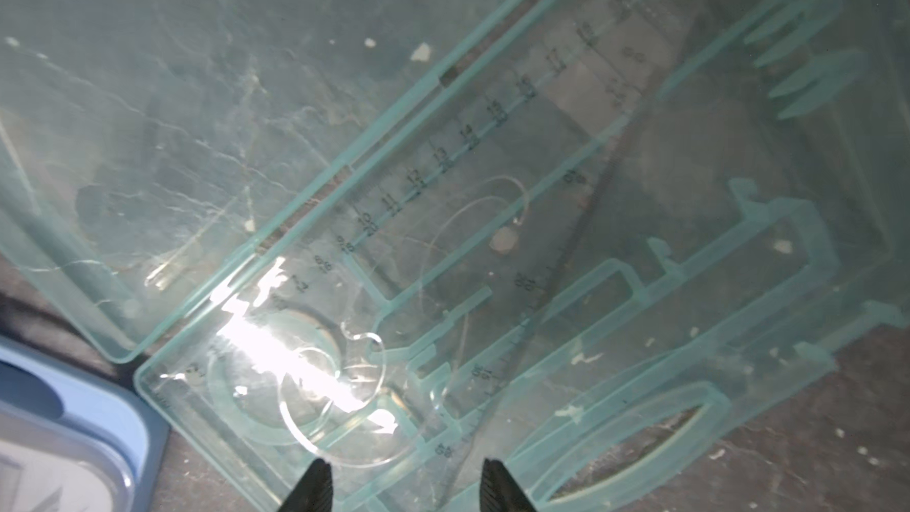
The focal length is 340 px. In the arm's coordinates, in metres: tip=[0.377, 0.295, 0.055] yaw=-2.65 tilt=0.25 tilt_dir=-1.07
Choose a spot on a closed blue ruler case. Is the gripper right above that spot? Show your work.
Closed blue ruler case: pixel (44, 449)
Going straight down, the gripper lands at: (414, 392)
Gap right in the image ≈ -0.133 m
Gap up in the image ≈ -0.014 m
Image right, in the arm's axes = (cos(yaw), sin(yaw)) = (cos(-2.65), sin(-2.65)) = (-0.882, -0.472)
Image up, in the arm's axes = (-sin(yaw), cos(yaw)) = (0.472, -0.882)
Move = gap right · image right + gap up · image up = -0.133 · (-0.882, -0.472) + (-0.014) · (0.472, -0.882) = (0.111, 0.075) m
Goal = tip + move = (0.377, 0.295) + (0.111, 0.075) = (0.488, 0.370) m
Distance to move = √(0.111² + 0.075²) = 0.134 m
Lined up (within 0.02 m)? 0.134 ≥ 0.02, so no
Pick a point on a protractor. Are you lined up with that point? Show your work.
Protractor: pixel (342, 412)
Going straight down, the gripper lands at: (414, 392)
Gap right in the image ≈ -0.028 m
Gap up in the image ≈ -0.009 m
Image right, in the arm's axes = (cos(yaw), sin(yaw)) = (cos(-2.65), sin(-2.65)) = (-0.882, -0.472)
Image up, in the arm's axes = (-sin(yaw), cos(yaw)) = (0.472, -0.882)
Move = gap right · image right + gap up · image up = -0.028 · (-0.882, -0.472) + (-0.009) · (0.472, -0.882) = (0.020, 0.021) m
Goal = tip + move = (0.377, 0.295) + (0.020, 0.021) = (0.397, 0.316) m
Distance to move = √(0.020² + 0.021²) = 0.029 m
Lined up (within 0.02 m)? 0.029 ≥ 0.02, so no
